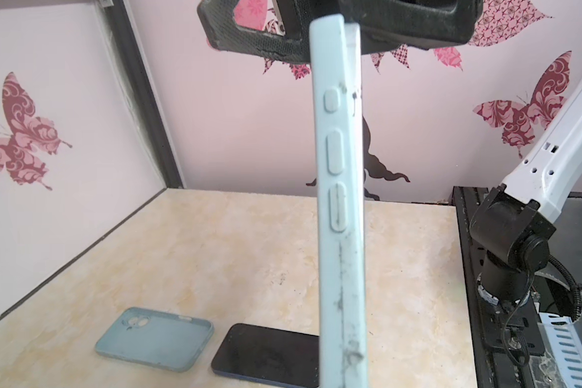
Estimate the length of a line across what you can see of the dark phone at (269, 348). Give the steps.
Actual size: about 6.9 cm
Edge pixels: (263, 383), (274, 328)
Apparent size = sqrt((274 - 263)^2 + (383 - 328)^2) = 56 px
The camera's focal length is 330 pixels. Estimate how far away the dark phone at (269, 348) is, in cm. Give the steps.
Distance = focal length * actual size / apparent size = 330 * 6.9 / 56 = 40.7 cm
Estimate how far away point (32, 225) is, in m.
0.60
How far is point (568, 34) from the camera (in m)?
0.57
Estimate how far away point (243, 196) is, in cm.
79.1
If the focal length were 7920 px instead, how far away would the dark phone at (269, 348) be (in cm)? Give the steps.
Distance = focal length * actual size / apparent size = 7920 * 6.9 / 56 = 975.9 cm
